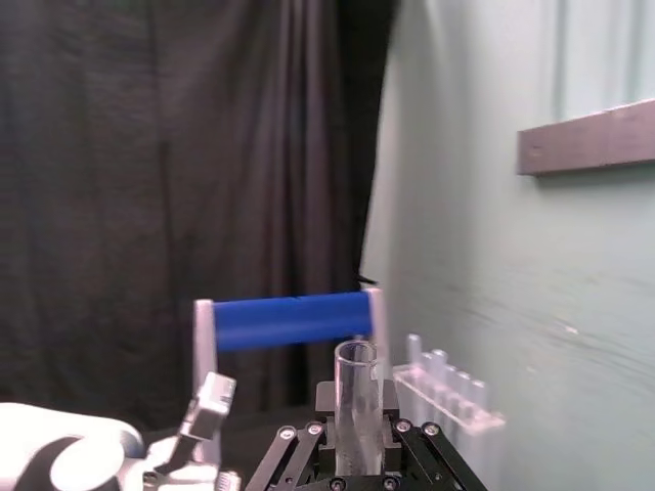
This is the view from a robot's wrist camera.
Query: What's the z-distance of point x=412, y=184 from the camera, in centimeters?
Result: ~119.7 centimeters
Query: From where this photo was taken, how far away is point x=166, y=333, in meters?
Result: ~1.165 meters
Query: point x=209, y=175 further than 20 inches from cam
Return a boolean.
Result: true
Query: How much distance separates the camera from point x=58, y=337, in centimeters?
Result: ~110.6 centimeters
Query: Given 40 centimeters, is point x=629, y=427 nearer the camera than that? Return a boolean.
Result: false
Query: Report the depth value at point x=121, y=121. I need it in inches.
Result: ~42.7 inches
